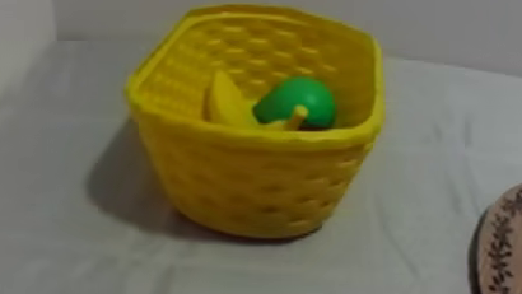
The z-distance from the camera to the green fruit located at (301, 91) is 44 cm.
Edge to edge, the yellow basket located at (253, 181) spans 17 cm.
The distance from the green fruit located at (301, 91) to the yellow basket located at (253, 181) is 15 cm.
